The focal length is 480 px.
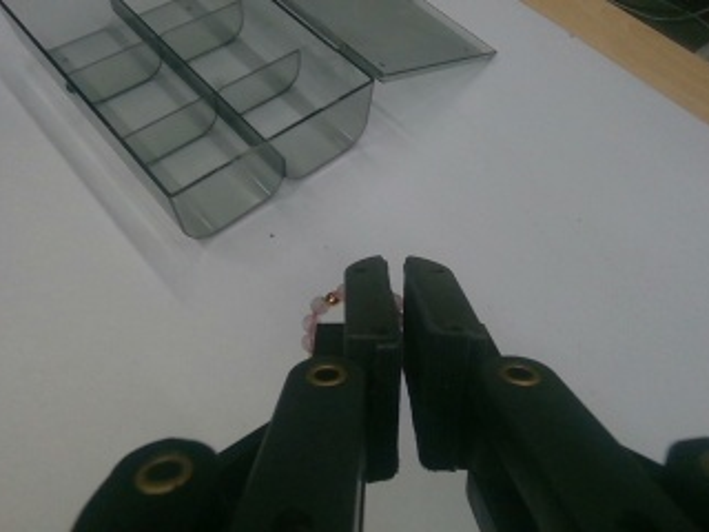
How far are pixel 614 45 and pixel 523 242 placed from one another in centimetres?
21.8

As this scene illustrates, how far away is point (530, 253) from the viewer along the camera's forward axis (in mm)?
268

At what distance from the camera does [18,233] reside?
239 mm

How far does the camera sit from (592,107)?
13.00 inches

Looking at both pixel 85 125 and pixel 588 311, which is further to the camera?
pixel 85 125

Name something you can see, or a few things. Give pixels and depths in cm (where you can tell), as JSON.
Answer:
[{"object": "beads", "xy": [317, 311]}, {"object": "compartment box", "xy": [209, 123], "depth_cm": 27.6}]

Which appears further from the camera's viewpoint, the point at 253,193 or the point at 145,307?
the point at 253,193

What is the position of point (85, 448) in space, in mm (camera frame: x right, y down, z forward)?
(-112, 76, 196)

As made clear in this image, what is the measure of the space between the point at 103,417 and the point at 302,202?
14.3 centimetres

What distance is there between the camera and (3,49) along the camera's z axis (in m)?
0.301

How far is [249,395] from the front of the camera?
214mm

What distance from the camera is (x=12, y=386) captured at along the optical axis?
0.204 m

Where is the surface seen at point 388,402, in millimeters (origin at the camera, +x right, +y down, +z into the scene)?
(5, 21, 76)

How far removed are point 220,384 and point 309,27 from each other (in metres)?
0.200

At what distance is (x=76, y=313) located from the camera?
0.223m

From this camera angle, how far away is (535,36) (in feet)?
1.184

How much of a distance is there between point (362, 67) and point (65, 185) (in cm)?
17.3

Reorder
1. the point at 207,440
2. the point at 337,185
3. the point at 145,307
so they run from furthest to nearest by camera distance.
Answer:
the point at 337,185 → the point at 145,307 → the point at 207,440
